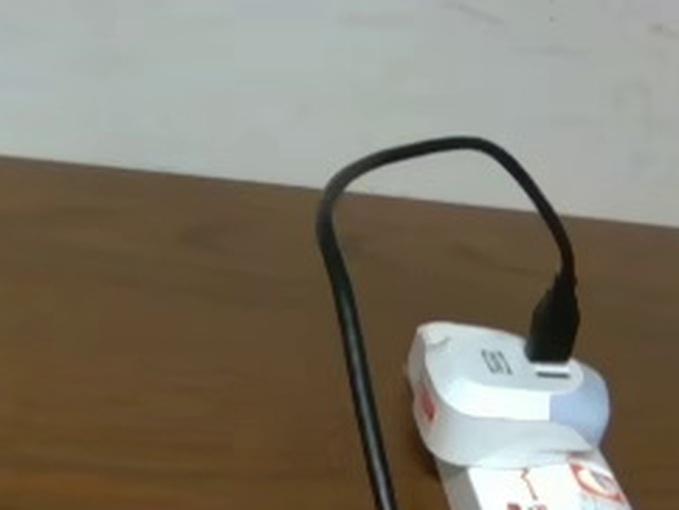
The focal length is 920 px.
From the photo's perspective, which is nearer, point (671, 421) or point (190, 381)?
point (190, 381)

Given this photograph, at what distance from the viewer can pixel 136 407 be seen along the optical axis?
14.97 inches

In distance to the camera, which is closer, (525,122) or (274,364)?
(274,364)

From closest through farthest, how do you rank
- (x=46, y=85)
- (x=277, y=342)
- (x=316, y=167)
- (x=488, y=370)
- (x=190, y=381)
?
(x=488, y=370), (x=190, y=381), (x=277, y=342), (x=46, y=85), (x=316, y=167)

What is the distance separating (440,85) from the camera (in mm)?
621

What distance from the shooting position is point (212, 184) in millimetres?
617

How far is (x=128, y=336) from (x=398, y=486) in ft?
0.477

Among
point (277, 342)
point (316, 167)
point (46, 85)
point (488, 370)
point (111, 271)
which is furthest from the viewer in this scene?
point (316, 167)

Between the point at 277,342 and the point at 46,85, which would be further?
the point at 46,85

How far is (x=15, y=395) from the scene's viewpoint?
0.372 m

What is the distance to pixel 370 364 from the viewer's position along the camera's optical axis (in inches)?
18.01

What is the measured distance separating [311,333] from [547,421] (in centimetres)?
13.9

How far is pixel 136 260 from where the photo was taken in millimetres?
495

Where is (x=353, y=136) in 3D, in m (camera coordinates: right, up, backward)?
(0.007, 0.079, -0.629)

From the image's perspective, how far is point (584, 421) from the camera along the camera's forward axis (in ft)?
1.195

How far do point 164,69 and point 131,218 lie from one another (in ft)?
0.359

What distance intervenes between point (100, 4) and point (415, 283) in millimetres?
260

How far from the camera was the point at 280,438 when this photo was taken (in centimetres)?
37.9

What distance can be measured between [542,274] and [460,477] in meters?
0.251

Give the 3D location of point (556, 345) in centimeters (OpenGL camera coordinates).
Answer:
(8.3, -3.6, -36.8)

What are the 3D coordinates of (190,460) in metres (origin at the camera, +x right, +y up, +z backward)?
(-0.060, -0.082, -0.355)

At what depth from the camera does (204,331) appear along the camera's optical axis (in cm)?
44.2

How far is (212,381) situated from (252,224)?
18.2 cm
